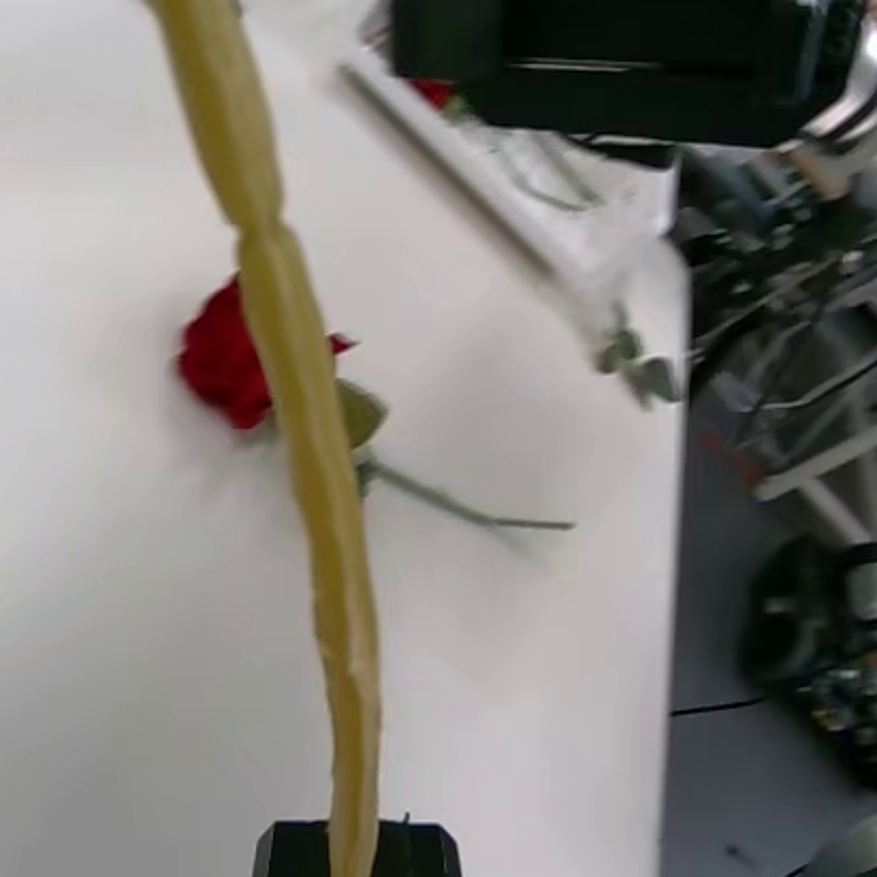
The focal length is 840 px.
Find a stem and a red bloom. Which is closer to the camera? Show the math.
Stem: pixel (436, 498), depth ≈ 56.3 cm
Red bloom: pixel (218, 359), depth ≈ 44.5 cm
Depths: 44.5 < 56.3
Closer to the camera: red bloom
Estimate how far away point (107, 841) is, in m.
0.325
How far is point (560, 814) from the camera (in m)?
0.485
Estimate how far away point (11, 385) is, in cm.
40.3
